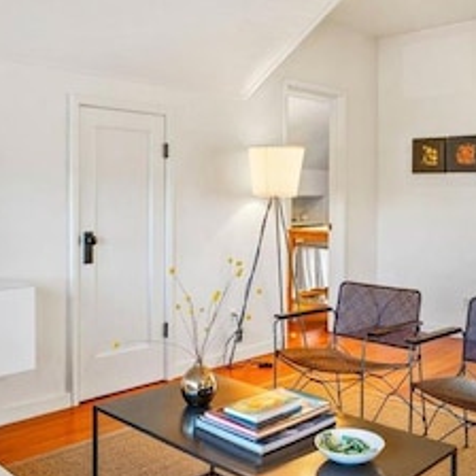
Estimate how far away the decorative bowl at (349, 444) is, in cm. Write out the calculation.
Opposite edges: (314, 443), (385, 443)
Actual size ≈ 21.4 cm
Size in the image = 385 − 314 = 71 px
Focal length ≈ 620 px
Distance = focal length × actual size ÷ size in the image = 620 × 21.4 ÷ 71 = 186.9 cm
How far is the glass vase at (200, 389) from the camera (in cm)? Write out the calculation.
Opposite edges: (200, 362), (199, 409)
Actual size ≈ 17.2 cm
Size in the image = √((200 − 199)² + (409 − 362)²) = 47 px
Distance = focal length × actual size ÷ size in the image = 620 × 17.2 ÷ 47 = 226.9 cm
